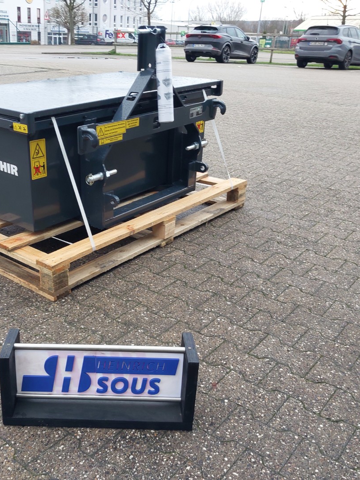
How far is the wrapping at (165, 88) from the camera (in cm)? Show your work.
Edges: (162, 43), (166, 122)
True size ≈ 38.2 cm
Size in pixels = sqrt((166 - 162)^2 + (122 - 43)^2) = 79 px
Focal length ≈ 500 px
Distance = focal length * true size / size in pixels = 500 * 38.2 / 79 = 241.8 cm
